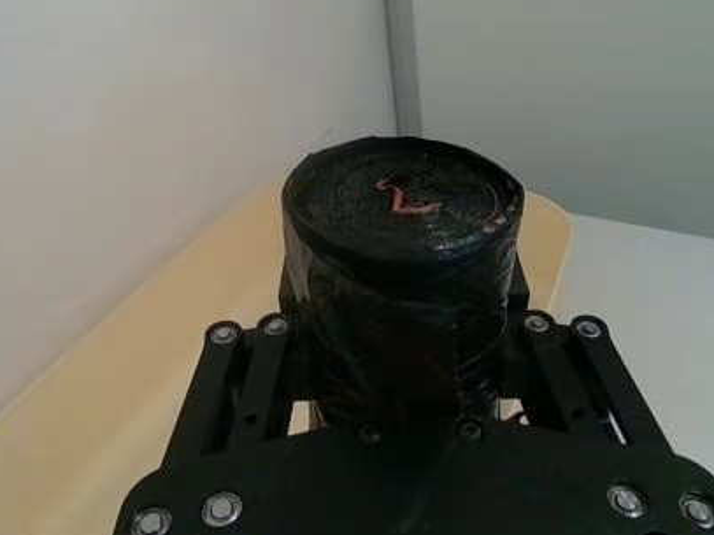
Report the depth value at pixel (x=406, y=111). Roughly is fine.
Roughly 0.74 m from the viewpoint.
how far away is pixel (x=106, y=334) from the camera in this shot
Roughly is fine.
Around 0.46 m.
Tell me the distance from the camera to pixel (x=235, y=88). Roughly is fine.
Approximately 0.52 m.
How far into the scene is pixel (x=39, y=216), counting from the camera? Roughly is fine.
0.41 m or so.
Camera distance of pixel (x=667, y=385)? Roughly is fine.
Its depth is about 0.46 m.
Distance of pixel (x=149, y=148) from the lens? Roughly is fine.
It's 0.47 m away.
